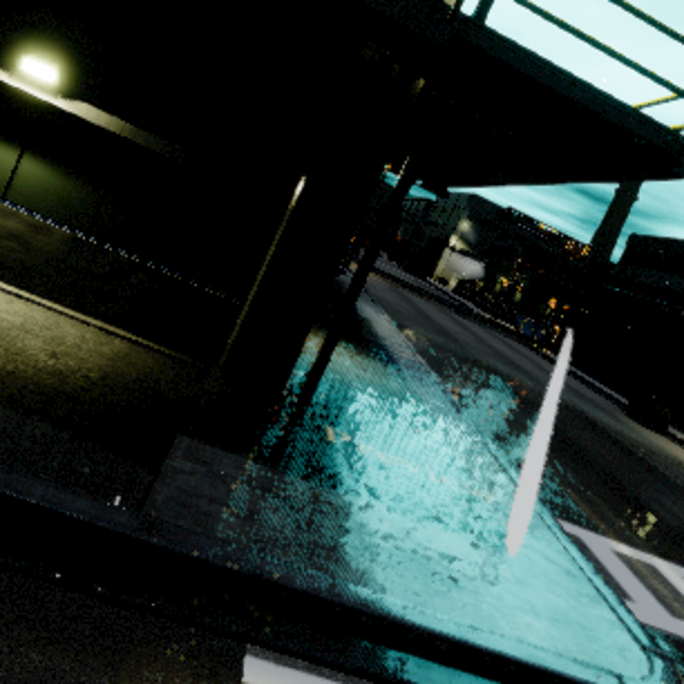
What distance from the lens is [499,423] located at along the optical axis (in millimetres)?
17273

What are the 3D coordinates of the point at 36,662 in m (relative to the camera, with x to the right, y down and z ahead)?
(-1.64, 1.75, 4.24)

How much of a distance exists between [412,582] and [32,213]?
7.24 meters

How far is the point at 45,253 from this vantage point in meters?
10.3

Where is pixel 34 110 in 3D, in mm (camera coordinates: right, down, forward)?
(-4059, -3132, 9990)

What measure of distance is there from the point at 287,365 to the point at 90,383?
2.93 meters

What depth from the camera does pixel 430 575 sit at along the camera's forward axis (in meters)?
6.69

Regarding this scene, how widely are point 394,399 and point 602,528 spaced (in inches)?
170

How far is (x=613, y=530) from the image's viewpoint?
1210 centimetres

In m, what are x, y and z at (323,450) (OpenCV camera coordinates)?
(-0.18, 1.30, 8.85)

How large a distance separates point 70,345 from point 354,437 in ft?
12.4

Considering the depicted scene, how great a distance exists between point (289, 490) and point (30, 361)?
3334 mm

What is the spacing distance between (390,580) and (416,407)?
7394 millimetres

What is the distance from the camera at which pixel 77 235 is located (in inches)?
403

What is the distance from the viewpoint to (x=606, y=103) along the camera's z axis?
7357 mm

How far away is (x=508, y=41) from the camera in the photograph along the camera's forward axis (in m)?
7.07

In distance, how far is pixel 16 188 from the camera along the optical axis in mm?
10177

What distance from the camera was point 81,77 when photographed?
32.2 ft
